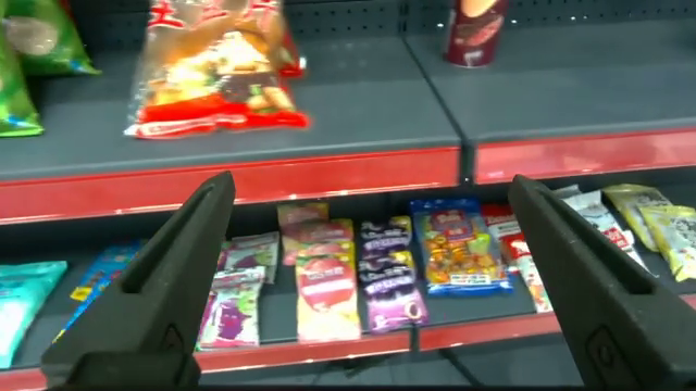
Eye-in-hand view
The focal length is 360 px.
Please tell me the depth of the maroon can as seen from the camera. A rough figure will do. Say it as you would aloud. forty-four centimetres
